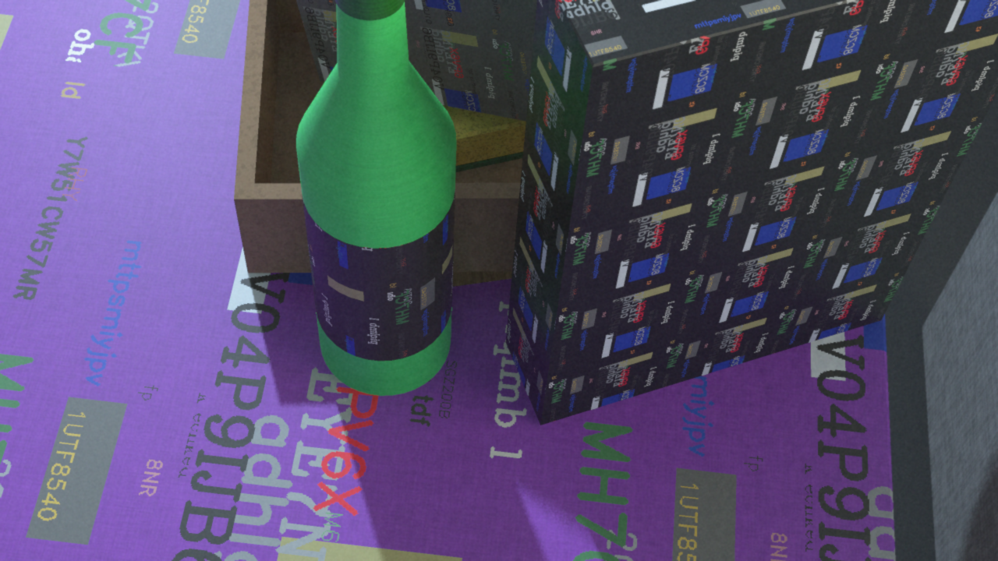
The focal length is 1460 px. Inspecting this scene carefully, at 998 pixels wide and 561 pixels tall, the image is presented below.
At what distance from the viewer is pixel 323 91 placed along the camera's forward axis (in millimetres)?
661

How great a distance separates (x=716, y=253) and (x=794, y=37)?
15.7 centimetres

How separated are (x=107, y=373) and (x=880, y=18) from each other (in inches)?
18.51

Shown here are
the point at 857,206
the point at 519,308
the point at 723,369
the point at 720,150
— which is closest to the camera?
the point at 720,150

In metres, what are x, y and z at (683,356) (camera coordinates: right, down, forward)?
(0.103, 0.042, 0.812)

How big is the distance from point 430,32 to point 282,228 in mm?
140

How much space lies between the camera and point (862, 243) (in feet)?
2.541

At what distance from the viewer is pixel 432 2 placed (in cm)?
81.3

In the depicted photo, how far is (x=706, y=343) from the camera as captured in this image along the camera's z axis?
0.808 meters

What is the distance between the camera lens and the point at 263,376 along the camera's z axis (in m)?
0.831

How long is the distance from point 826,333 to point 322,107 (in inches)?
13.89

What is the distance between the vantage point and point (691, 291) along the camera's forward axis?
2.464ft

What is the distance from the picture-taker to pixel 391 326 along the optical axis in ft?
2.505

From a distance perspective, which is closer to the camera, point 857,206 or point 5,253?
point 857,206

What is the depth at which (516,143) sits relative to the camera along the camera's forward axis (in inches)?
35.58

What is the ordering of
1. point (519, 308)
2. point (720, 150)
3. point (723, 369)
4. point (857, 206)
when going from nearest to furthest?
point (720, 150)
point (857, 206)
point (519, 308)
point (723, 369)

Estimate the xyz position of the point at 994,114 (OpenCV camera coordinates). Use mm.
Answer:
(726, -244, 2131)

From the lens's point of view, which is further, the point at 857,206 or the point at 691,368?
the point at 691,368

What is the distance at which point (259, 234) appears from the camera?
83.5cm

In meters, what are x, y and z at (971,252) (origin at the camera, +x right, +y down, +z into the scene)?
(0.567, -0.033, 1.748)

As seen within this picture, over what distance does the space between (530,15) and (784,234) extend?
0.183 m

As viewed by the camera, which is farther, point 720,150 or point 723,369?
point 723,369

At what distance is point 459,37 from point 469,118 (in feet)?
0.249
